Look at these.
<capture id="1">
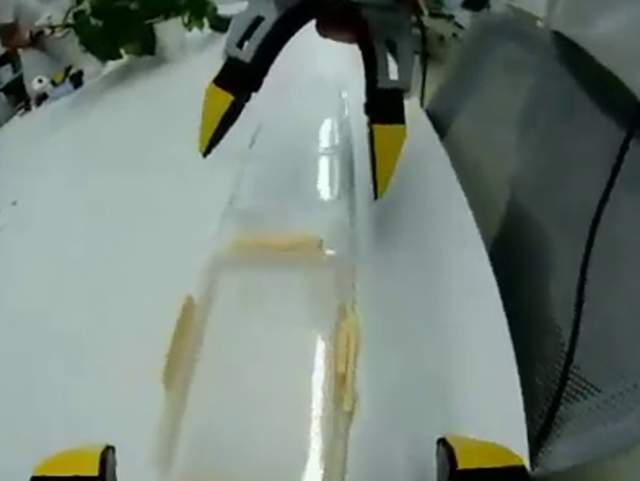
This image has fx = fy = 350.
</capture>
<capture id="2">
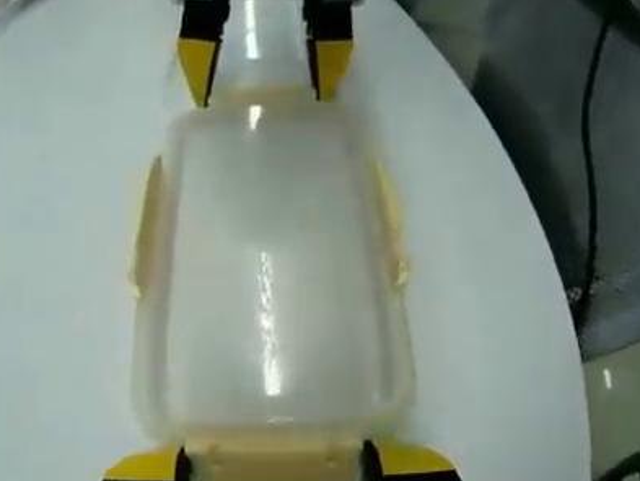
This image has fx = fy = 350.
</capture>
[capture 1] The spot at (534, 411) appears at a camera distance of 7.0 inches.
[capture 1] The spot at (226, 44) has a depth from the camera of 7.7 inches.
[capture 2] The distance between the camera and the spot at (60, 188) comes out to 6.5 inches.
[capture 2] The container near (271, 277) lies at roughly 5.8 inches from the camera.
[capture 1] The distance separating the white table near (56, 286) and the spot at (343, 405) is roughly 11.0 inches.
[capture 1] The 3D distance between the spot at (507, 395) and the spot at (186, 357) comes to 8.3 inches.
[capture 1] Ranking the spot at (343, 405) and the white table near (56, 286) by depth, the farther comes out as the white table near (56, 286).
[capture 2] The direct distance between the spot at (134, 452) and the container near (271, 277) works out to 3.8 inches.
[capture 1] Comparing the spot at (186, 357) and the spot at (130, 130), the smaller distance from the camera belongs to the spot at (186, 357).
